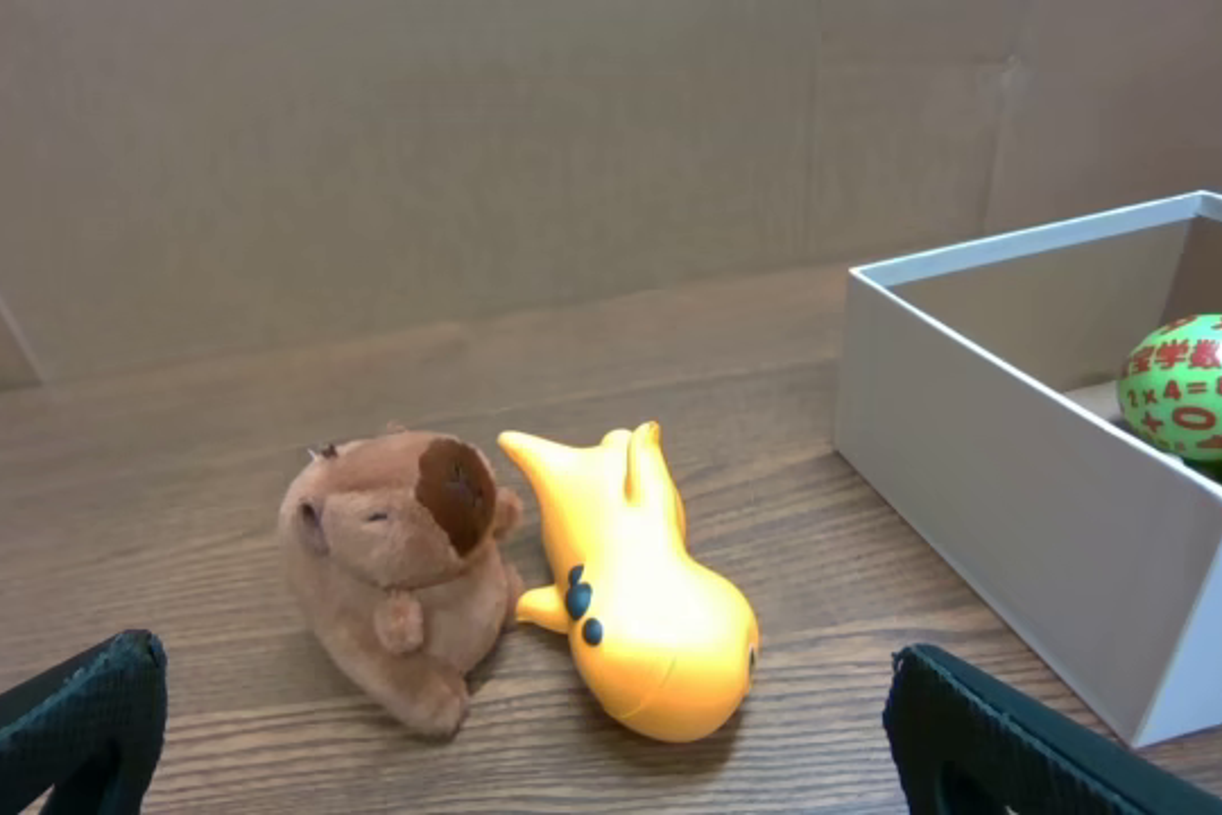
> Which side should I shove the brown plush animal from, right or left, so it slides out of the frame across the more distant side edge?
left
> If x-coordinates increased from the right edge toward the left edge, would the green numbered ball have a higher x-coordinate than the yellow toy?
no
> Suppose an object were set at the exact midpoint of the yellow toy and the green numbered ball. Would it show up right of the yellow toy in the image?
yes
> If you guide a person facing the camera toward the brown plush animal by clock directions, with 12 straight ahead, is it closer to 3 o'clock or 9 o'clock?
3 o'clock
